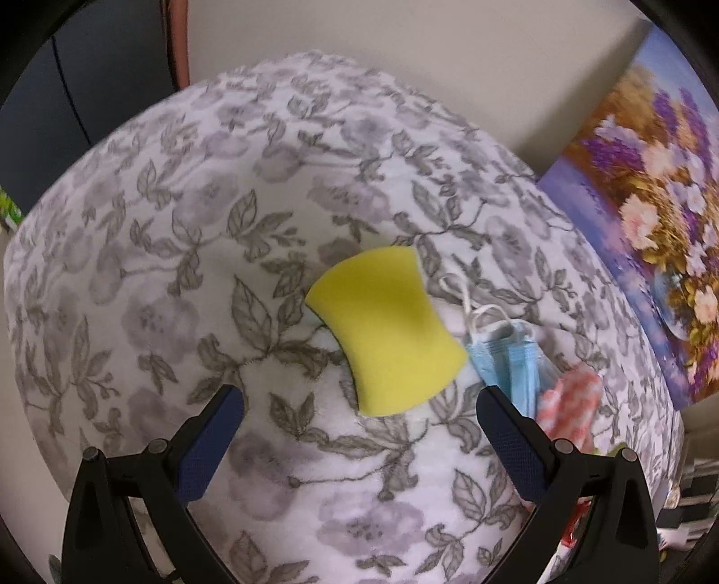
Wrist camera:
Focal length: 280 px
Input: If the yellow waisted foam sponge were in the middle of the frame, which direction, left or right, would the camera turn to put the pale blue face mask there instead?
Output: Right.
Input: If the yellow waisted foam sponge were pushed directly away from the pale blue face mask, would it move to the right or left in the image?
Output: Left.
